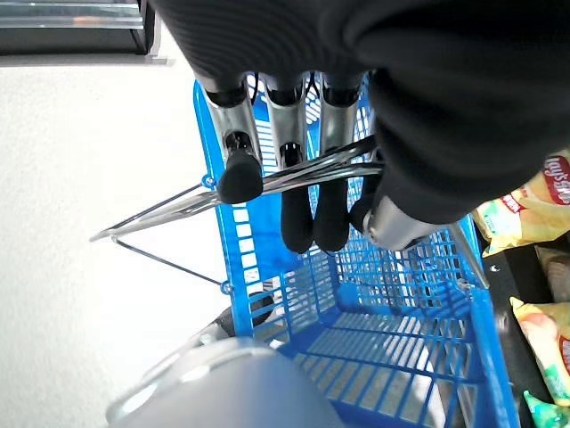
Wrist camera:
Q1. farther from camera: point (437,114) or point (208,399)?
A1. point (208,399)

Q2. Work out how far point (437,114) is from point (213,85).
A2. 7.4 cm

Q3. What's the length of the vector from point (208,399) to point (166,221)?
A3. 12.0 cm

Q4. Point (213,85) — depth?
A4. 9.5 cm

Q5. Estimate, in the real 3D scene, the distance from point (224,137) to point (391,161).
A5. 7.5 cm

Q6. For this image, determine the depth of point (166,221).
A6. 20.3 cm

